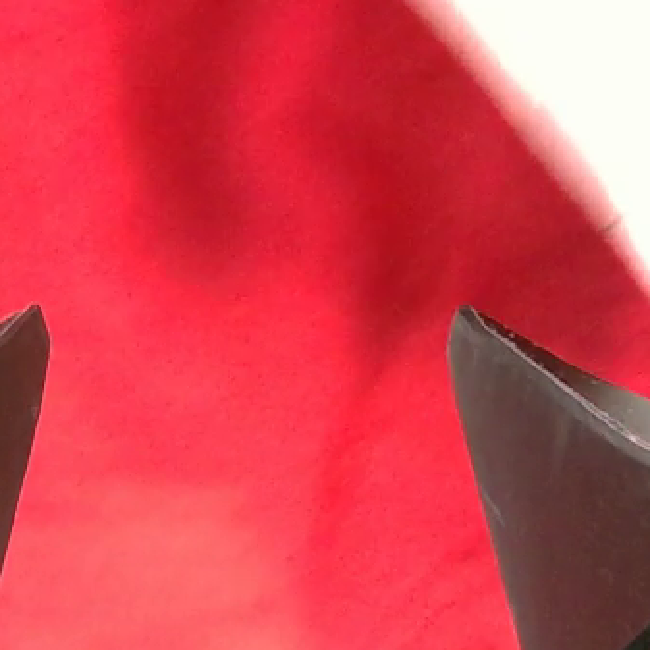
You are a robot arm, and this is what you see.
<question>Along the gripper's forward direction, how far do the fingertips have left to the cloth near (27, 107)? No need to be exact.</question>
<answer>2 inches in the pointing direction.</answer>
<question>Relative to the TCP, is the cloth near (27, 107) off to the right? Write 1 for yes and 0 for no.</question>
<answer>0</answer>
